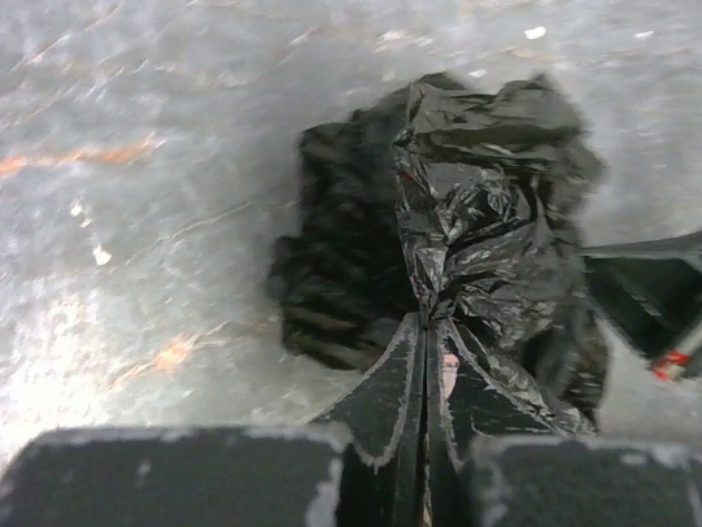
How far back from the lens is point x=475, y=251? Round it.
6 inches.
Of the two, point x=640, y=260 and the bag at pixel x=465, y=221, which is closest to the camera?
The bag at pixel x=465, y=221.
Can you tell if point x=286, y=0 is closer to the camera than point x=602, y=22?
Yes.
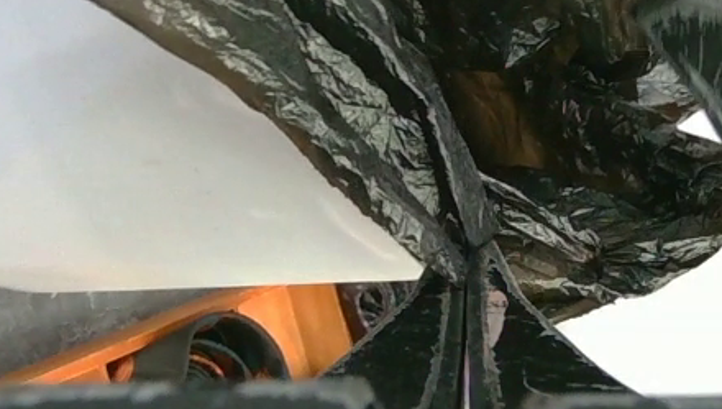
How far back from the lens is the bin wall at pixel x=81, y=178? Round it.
9 inches.
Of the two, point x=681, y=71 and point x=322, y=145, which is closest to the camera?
Point x=322, y=145.
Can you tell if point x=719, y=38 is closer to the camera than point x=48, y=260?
Yes.
